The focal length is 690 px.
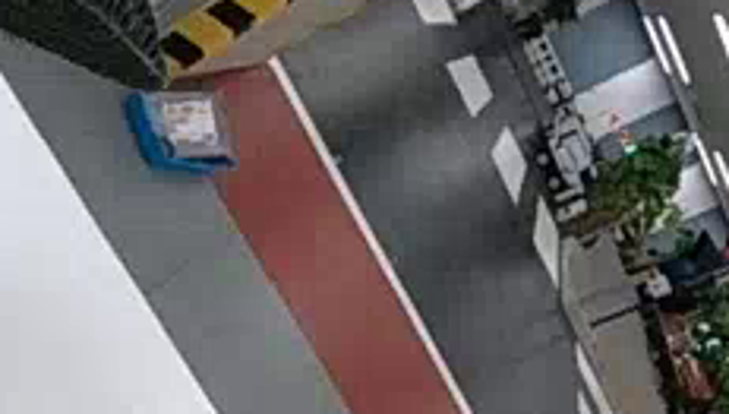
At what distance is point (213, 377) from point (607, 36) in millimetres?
11975

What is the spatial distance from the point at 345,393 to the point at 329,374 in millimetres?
94

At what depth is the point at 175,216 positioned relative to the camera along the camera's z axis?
6.115ft

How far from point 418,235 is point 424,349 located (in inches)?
30.63

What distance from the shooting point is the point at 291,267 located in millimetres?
2292

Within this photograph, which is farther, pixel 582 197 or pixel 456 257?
pixel 582 197

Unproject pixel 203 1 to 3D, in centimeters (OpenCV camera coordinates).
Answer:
(-42.7, -55.1, 195.0)

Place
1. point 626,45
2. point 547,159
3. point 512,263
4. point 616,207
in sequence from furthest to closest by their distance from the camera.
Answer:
point 626,45 → point 547,159 → point 616,207 → point 512,263

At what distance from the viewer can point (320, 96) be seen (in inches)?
127.12

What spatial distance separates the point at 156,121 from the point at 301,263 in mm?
724

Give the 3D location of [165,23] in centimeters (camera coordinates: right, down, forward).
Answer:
(-54.0, -50.0, 199.4)

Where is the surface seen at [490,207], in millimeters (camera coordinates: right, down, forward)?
(1028, 4, 5469)

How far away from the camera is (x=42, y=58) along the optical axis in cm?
171.5

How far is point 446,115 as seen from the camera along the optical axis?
5503mm

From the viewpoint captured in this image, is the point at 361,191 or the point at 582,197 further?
the point at 582,197

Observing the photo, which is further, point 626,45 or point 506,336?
point 626,45

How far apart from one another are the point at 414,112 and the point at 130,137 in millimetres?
2996

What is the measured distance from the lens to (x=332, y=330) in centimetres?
233.0

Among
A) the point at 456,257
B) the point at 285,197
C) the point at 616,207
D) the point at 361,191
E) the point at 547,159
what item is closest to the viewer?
the point at 285,197

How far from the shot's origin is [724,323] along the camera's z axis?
37.537 feet

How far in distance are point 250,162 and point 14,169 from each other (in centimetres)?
201.1

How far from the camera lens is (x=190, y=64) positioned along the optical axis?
2.08 meters

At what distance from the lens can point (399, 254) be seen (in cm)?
321.4
